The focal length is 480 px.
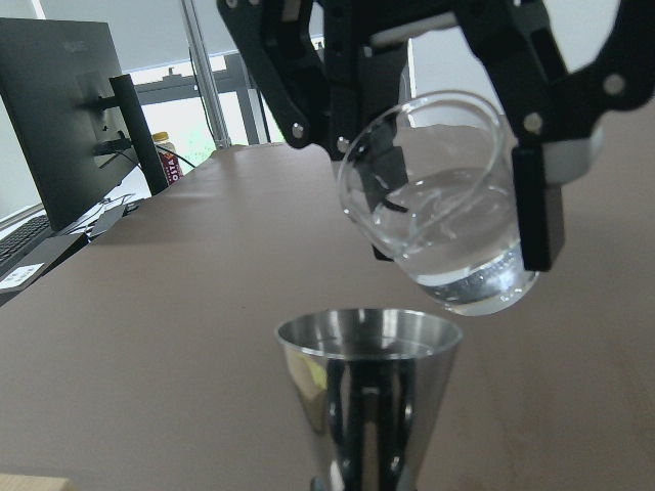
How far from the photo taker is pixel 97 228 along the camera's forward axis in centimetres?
98.3

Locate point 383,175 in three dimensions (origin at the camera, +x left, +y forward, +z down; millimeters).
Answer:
(-17, 146, -22)

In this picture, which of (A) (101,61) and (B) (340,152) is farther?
(A) (101,61)

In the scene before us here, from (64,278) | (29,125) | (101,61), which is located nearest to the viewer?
(64,278)

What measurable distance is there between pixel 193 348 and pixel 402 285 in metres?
0.218

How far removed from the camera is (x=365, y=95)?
152 millimetres

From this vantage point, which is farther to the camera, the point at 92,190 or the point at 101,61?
the point at 101,61

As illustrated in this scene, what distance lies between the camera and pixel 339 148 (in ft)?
0.539

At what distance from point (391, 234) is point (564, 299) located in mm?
352

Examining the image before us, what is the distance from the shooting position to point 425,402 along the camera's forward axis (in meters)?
0.114

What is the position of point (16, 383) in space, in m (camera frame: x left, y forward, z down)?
(0.298, 0.453, 0.129)

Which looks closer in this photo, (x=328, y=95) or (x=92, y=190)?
(x=328, y=95)

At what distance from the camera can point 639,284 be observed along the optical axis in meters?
0.431

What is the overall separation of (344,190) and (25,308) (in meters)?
0.597

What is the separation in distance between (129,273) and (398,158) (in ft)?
1.898

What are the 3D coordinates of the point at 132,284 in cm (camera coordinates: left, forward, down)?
(24.9, 60.7, 4.7)

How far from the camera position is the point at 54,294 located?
2.036 feet

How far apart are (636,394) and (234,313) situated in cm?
35.8

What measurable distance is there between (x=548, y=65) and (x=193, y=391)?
36.7 centimetres

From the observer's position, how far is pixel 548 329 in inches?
15.62

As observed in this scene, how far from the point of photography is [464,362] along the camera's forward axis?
37.8 cm

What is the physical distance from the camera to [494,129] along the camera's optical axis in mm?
131

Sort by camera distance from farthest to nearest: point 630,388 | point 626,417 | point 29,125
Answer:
point 29,125 > point 630,388 > point 626,417
